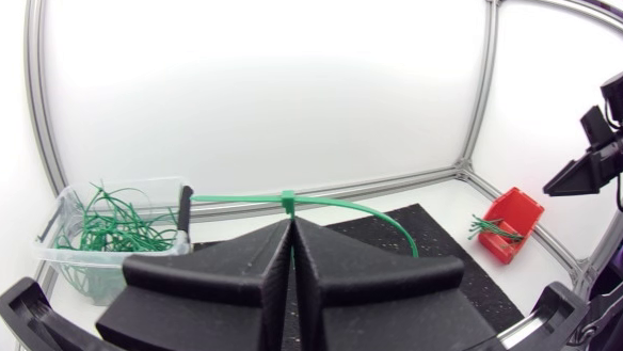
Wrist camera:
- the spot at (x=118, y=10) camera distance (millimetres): 270
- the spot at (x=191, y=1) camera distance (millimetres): 329
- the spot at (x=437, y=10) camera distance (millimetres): 510
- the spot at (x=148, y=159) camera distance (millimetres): 454
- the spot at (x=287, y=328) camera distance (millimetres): 330
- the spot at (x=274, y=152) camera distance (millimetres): 565
